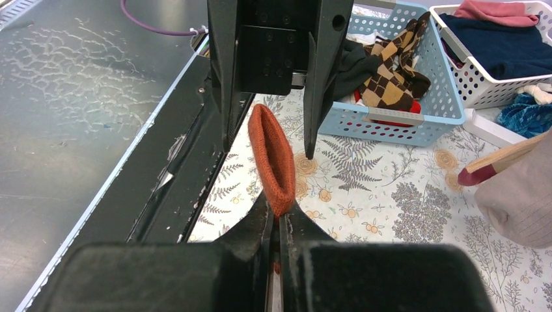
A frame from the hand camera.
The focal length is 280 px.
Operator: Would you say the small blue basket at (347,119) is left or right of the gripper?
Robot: right
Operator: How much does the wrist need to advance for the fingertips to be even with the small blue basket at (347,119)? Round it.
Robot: 9 in
